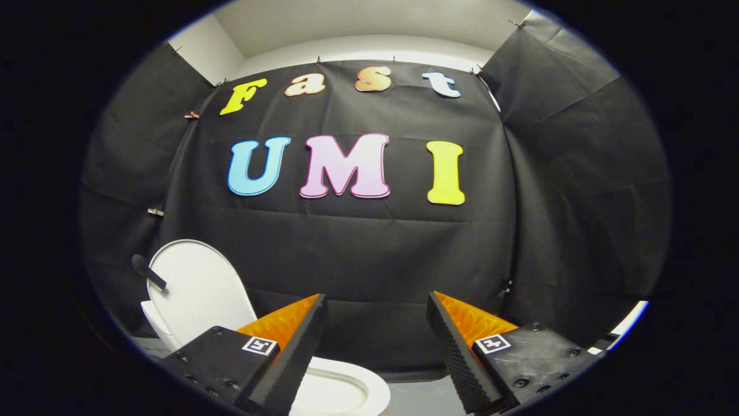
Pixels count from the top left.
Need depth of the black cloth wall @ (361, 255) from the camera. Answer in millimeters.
~728 mm.

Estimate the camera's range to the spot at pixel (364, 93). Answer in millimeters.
~918 mm.

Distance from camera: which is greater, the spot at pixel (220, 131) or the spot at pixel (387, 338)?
The spot at pixel (220, 131).

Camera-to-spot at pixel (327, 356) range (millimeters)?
~623 mm.

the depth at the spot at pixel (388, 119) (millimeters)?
~876 mm.

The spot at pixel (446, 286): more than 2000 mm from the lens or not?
No.

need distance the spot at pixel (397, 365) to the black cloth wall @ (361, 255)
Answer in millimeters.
~592 mm.

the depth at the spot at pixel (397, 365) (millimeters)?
~607 mm.

